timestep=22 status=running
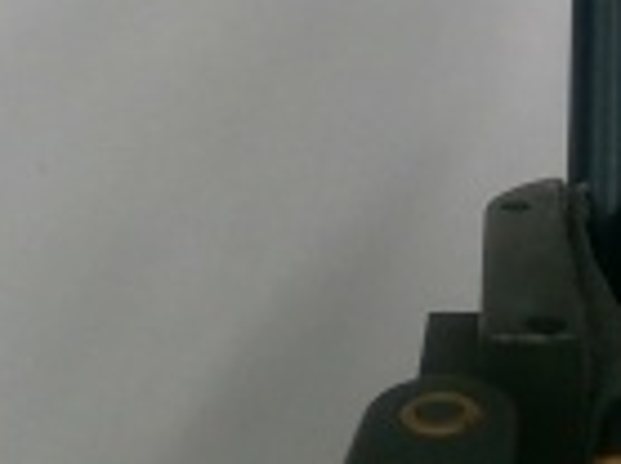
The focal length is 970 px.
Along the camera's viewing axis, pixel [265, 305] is 164 mm out.
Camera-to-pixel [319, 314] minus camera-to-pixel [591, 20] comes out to 78 mm.
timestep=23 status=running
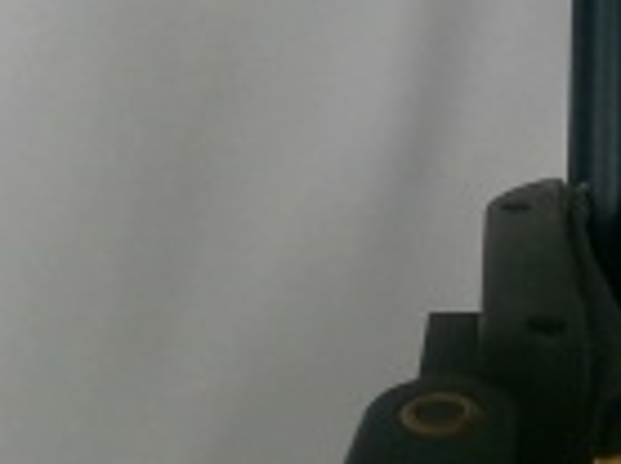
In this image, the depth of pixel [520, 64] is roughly 156 mm.
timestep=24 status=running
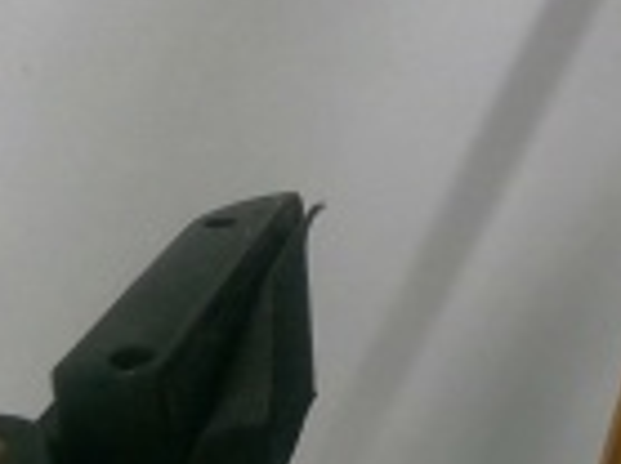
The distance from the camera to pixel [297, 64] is 168 mm.
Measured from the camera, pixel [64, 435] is 73 mm away.
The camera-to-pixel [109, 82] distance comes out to 176 mm.
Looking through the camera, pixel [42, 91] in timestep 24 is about 179 mm away.
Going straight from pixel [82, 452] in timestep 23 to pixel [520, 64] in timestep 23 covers 102 mm.
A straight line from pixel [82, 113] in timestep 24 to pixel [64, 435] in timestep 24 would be 113 mm long.
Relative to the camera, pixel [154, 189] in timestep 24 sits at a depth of 178 mm.
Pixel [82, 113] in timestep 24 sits 179 mm from the camera.
